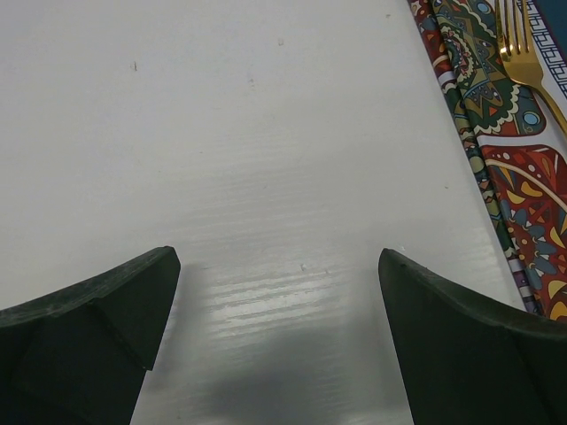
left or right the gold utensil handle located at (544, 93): Right
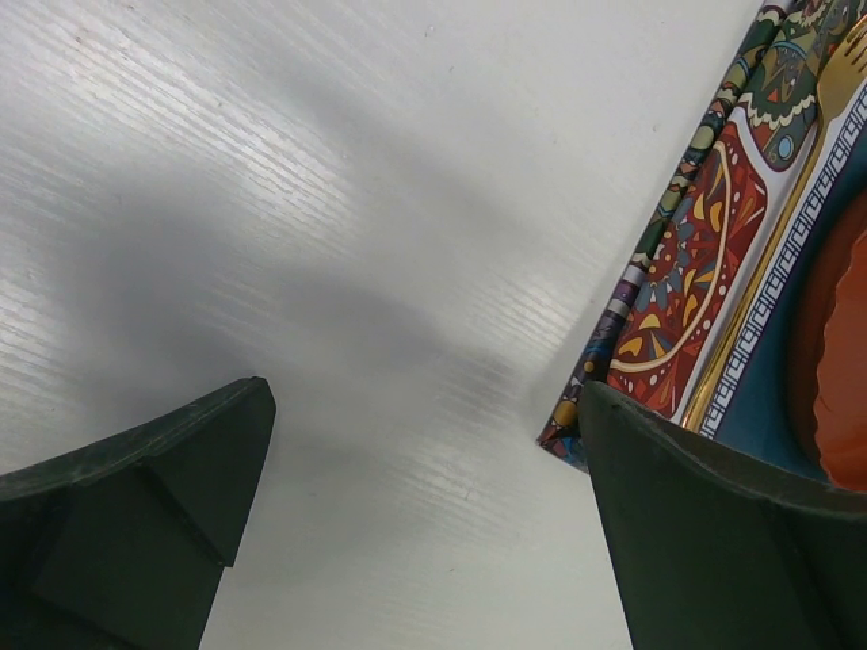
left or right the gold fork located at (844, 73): Right
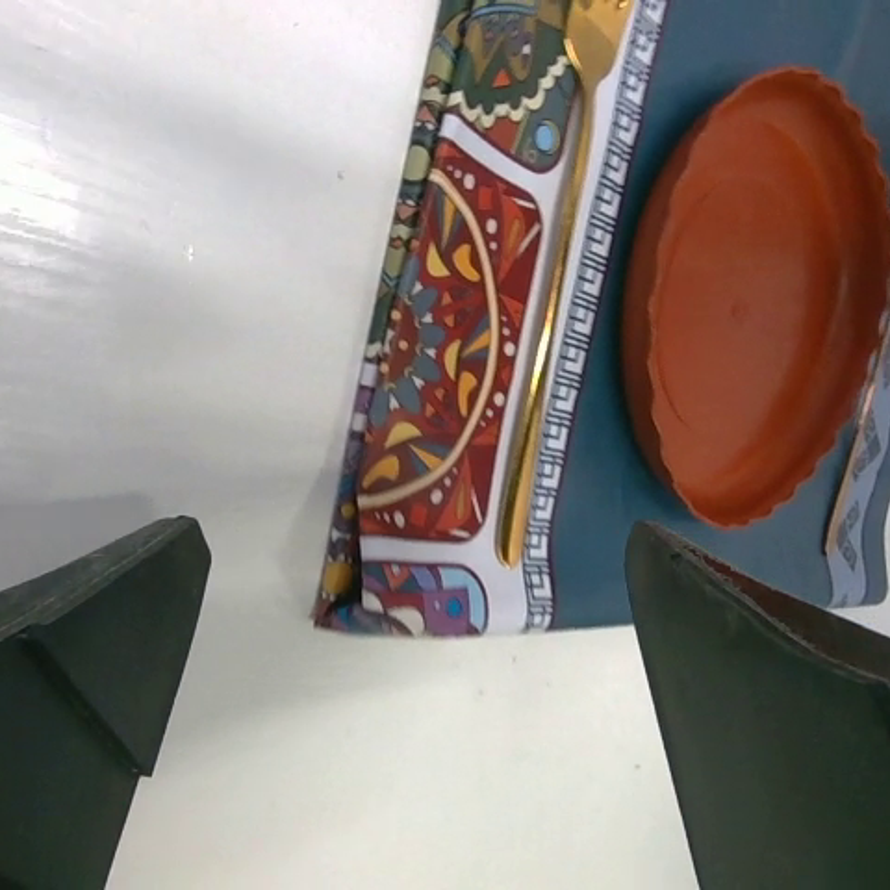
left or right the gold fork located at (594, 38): Right
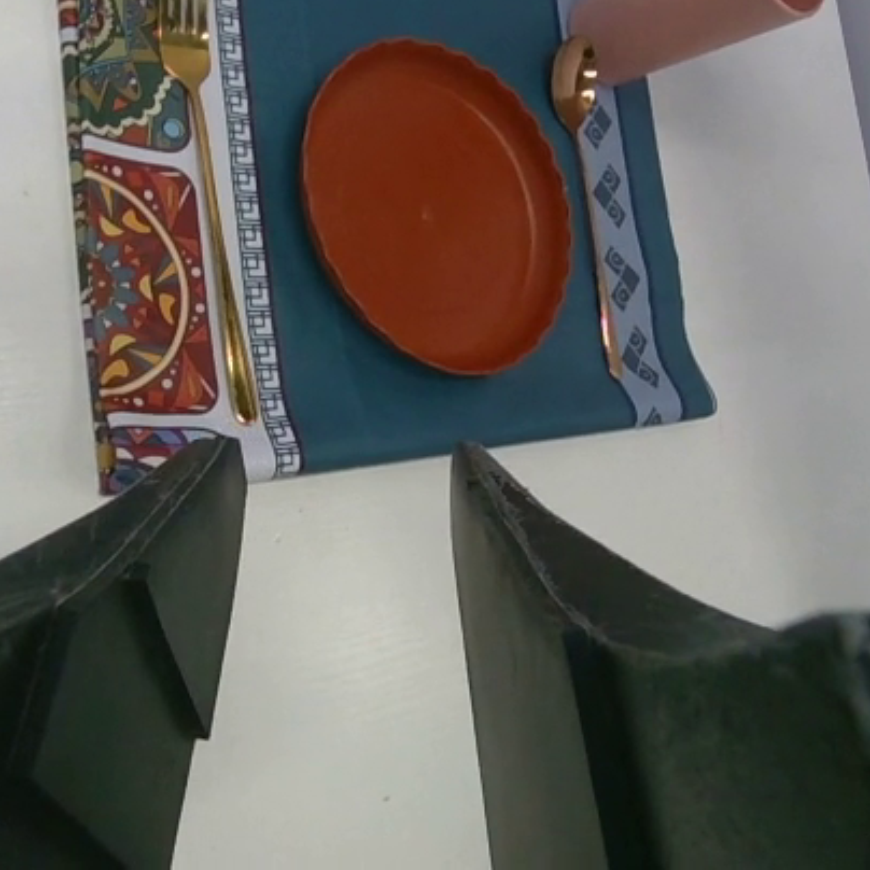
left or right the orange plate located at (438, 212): Right
